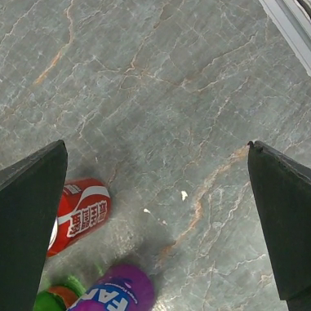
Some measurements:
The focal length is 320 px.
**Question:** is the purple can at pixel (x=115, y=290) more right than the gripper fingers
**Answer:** no

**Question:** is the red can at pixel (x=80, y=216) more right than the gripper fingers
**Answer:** no

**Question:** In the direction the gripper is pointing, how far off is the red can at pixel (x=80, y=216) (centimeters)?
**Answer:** Something like 3cm.

